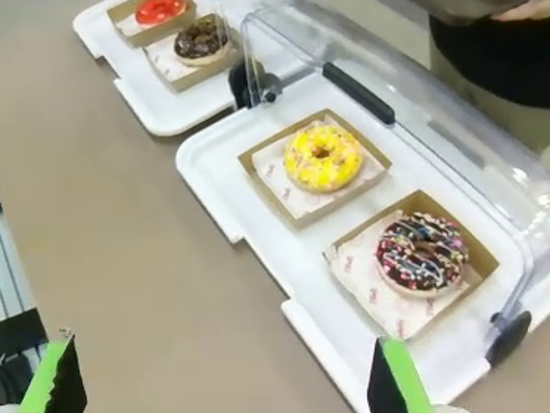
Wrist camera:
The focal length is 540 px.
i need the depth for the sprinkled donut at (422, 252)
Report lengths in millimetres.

About 512 millimetres

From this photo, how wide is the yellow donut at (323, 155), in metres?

About 0.093 metres

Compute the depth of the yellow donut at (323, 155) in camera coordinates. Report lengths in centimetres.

About 65.8 centimetres

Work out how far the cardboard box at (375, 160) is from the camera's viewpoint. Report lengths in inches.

About 24.7 inches

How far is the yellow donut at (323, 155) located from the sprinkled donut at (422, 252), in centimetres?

About 19.6 centimetres

